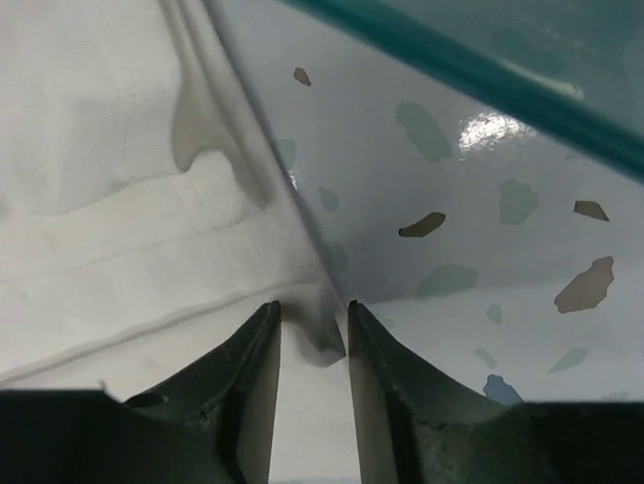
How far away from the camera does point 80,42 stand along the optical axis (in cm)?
12.3

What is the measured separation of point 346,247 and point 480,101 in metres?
0.06

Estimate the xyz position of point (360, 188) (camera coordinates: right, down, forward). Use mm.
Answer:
(11, -15, 134)

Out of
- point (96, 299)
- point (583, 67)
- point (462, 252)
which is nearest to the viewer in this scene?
point (583, 67)

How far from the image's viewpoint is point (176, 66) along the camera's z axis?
0.399ft

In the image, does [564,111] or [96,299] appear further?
[96,299]

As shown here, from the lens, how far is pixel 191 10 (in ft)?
0.38

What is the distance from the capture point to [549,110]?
0.12 metres

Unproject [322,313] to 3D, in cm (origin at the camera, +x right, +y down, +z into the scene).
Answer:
(0.0, 2.4, 15.7)

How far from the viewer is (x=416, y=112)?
120 mm

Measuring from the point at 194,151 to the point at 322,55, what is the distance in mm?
40

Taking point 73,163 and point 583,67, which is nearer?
point 583,67

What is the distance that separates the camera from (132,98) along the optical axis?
126 mm

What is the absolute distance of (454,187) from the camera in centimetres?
12.9

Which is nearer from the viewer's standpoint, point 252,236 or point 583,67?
point 583,67

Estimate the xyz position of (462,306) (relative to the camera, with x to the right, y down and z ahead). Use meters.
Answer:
(0.045, 0.021, 0.150)

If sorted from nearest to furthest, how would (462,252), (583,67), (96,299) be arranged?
(583,67) → (462,252) → (96,299)

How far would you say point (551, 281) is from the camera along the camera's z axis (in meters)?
0.14

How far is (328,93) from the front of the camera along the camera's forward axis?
121 millimetres

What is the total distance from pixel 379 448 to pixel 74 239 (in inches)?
5.17

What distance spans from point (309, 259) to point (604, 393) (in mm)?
114

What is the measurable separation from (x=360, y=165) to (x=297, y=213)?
24mm
